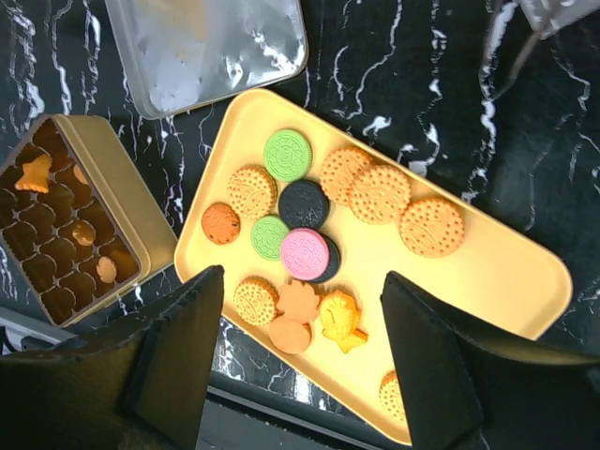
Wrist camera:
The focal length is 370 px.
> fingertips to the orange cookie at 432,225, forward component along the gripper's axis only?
9.9 cm.
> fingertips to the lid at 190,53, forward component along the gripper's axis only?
25.7 cm.
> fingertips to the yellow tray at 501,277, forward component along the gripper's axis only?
6.9 cm.
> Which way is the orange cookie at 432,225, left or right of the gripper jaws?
Right.
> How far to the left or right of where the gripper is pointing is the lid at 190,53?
10.1 cm left.
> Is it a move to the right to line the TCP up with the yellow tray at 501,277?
Yes.
